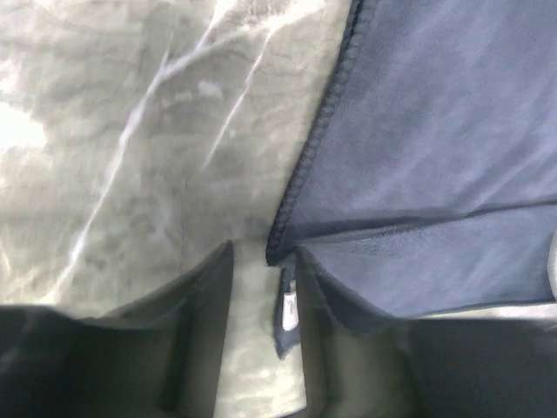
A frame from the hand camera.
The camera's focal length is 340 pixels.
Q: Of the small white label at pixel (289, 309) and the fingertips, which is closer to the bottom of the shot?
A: The small white label at pixel (289, 309).
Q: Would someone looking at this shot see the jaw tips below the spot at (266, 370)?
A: No.
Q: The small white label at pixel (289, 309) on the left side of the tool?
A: No.
